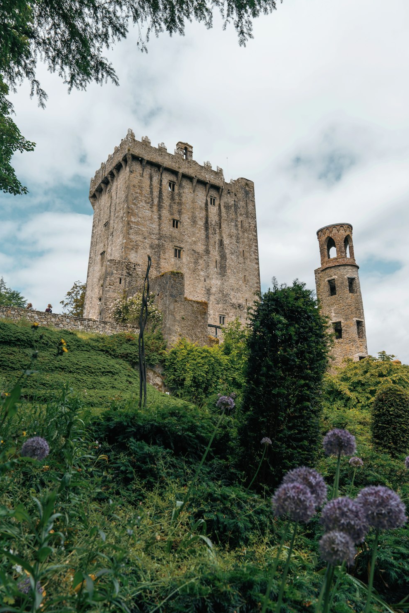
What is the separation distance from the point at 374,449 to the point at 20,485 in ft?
26.0

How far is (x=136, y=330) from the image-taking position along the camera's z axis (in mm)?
17231

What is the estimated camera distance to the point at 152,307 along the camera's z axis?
57.4 ft

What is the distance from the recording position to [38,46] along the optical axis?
5718 mm

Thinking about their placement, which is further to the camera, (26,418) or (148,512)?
(26,418)

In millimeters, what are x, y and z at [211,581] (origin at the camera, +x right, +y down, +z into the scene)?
(44, 1651, 2383)

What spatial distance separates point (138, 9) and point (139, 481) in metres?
6.05

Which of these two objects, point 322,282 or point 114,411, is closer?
point 114,411

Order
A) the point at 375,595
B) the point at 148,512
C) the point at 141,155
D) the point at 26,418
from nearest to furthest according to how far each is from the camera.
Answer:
the point at 375,595
the point at 148,512
the point at 26,418
the point at 141,155

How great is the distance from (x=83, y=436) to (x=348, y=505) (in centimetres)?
366

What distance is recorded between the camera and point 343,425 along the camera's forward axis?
27.7 feet

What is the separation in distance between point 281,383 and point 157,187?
2332cm

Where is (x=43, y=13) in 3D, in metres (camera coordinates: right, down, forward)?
(-2.24, -4.06, 5.52)

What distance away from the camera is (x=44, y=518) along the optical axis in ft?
6.33

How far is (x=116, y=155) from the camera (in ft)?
88.1

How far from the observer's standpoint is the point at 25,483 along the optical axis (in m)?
3.38

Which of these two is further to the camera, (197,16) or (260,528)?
(197,16)

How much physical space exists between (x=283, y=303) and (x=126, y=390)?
6567 millimetres

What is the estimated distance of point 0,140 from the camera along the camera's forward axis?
15324 millimetres

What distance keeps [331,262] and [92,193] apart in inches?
728

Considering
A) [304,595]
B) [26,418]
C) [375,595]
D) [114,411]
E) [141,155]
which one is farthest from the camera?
[141,155]

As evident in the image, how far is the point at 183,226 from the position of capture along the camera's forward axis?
27.2 metres

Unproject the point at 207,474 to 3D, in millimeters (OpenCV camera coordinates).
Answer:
(34, 1978, 4673)
